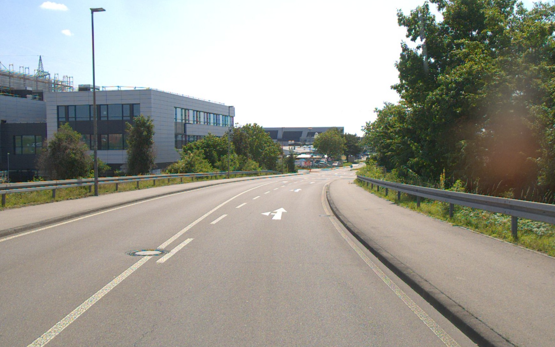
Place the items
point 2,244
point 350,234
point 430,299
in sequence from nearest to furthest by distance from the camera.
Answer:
1. point 430,299
2. point 2,244
3. point 350,234

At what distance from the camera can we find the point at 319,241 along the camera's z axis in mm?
11454

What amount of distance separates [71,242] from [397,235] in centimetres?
660

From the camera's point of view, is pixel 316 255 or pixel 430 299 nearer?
pixel 430 299

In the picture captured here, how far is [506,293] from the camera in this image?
20.2ft

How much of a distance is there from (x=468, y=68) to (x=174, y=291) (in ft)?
55.0

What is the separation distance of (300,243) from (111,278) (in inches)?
179

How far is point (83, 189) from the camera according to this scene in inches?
981

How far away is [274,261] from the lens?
351 inches

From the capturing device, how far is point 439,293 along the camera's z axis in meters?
6.28

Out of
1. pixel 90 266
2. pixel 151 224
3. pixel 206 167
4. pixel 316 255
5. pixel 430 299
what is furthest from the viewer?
pixel 206 167

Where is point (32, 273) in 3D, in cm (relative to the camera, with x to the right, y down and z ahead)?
(-346, 134, 768)

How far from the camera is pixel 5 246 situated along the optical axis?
10078 millimetres

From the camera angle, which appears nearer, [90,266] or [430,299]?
[430,299]

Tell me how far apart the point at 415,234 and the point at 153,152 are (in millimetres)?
35553

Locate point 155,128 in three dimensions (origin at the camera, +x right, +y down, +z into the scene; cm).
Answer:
(-999, -351, 4465)

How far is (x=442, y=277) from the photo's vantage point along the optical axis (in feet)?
23.2

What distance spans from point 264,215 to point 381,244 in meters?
7.19

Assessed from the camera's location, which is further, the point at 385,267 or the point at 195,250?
the point at 195,250

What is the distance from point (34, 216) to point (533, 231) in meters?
12.3

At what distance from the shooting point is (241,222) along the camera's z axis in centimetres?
1472

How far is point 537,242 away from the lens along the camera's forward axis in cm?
940

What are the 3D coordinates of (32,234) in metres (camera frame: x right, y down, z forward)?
(-5.30, 1.26, 11.76)
